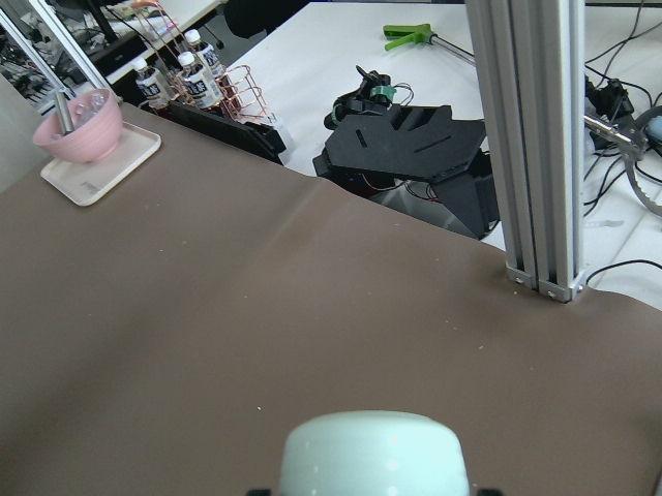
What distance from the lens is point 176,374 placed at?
0.585 meters

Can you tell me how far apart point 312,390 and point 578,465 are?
250 millimetres

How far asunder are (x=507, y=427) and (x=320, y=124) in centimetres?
78.2

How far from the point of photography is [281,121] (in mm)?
1052

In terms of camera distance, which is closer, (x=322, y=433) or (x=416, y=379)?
(x=322, y=433)

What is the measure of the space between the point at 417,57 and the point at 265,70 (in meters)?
0.452

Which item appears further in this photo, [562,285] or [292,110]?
[292,110]

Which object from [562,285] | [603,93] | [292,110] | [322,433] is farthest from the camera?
[292,110]

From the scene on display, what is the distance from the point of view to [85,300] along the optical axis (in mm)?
753

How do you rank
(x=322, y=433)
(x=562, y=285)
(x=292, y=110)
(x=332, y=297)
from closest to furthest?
(x=322, y=433) < (x=562, y=285) < (x=332, y=297) < (x=292, y=110)

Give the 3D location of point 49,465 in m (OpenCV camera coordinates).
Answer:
(-0.335, 0.260, 0.563)

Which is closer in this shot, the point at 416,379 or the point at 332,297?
the point at 416,379

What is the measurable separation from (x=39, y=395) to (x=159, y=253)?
254 millimetres

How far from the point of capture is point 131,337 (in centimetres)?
65.8

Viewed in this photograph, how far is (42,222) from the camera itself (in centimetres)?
98.6

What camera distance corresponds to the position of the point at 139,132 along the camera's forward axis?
1.085m

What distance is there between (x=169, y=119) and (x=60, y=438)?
0.777m

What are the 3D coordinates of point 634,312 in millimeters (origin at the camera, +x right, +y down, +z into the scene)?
(275, 60, 433)

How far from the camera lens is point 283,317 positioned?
58.1cm

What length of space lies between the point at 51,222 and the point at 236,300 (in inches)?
22.58

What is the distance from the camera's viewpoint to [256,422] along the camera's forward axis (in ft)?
1.648

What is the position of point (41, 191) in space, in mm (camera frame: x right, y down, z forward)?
(-662, -125, 1089)

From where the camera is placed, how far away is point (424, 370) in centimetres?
47.1
